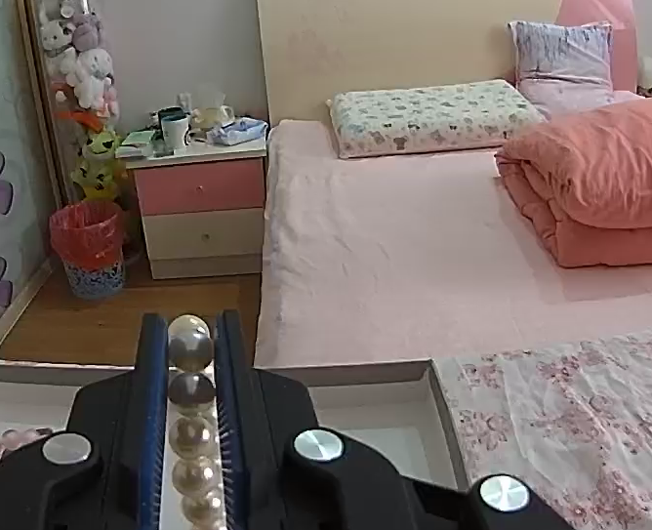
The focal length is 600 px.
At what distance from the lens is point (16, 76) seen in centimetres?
191.5

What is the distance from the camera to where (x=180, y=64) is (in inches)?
84.12

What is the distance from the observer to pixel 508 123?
175.9 cm

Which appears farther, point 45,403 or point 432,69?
point 432,69

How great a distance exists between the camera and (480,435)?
0.366m

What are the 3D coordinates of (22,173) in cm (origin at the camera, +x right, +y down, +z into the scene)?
(-109.3, -31.9, 197.2)

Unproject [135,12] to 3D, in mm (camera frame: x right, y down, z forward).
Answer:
(-694, -945, 2033)

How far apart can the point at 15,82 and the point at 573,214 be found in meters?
1.873

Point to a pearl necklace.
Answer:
(198,464)

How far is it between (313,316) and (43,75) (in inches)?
66.04

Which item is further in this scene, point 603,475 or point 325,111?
point 325,111

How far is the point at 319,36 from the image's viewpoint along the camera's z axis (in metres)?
2.055

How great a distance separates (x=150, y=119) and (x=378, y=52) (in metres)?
0.910

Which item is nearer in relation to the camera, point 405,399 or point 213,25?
point 405,399

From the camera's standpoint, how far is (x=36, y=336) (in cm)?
180.0

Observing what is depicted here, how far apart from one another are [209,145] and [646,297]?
145.6 cm

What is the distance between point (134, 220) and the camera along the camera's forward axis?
7.034 ft

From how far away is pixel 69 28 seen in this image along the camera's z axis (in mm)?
1839
